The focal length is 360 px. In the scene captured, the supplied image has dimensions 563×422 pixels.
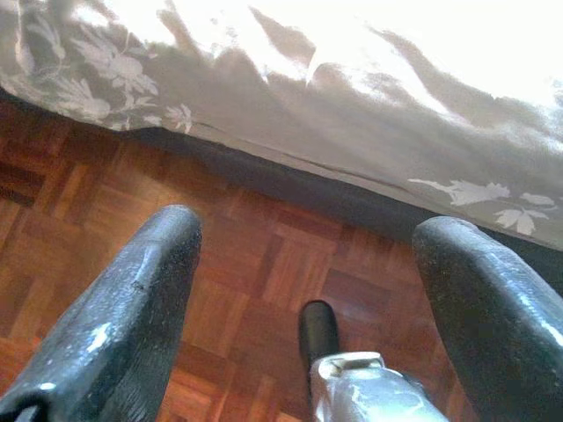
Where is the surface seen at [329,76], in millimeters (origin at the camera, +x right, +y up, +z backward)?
(42, 117, -308)

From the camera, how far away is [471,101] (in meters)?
0.286

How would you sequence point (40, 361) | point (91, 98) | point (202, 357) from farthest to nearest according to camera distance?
point (202, 357)
point (91, 98)
point (40, 361)

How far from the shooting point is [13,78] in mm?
441

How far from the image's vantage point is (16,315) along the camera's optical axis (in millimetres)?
725

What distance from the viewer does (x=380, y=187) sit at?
42.7cm

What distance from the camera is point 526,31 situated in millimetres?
277

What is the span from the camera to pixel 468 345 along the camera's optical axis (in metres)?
0.075

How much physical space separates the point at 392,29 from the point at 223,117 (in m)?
0.199

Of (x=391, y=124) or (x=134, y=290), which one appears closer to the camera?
(x=134, y=290)

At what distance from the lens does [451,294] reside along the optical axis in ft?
0.270

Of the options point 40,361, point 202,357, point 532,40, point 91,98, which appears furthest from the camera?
point 202,357

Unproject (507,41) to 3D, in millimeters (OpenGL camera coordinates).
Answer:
(180, 134, -277)

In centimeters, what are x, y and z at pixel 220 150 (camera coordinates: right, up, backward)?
(-8.5, 8.3, -49.3)

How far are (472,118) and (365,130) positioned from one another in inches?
3.61

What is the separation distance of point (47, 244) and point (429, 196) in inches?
29.73

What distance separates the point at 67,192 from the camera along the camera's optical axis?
2.515 feet

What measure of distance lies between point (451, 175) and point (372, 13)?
0.174 metres

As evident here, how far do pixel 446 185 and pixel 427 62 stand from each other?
140 millimetres

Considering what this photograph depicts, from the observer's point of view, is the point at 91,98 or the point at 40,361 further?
the point at 91,98

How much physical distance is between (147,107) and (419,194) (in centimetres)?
34.5

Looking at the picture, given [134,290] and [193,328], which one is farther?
[193,328]

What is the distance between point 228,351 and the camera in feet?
2.243
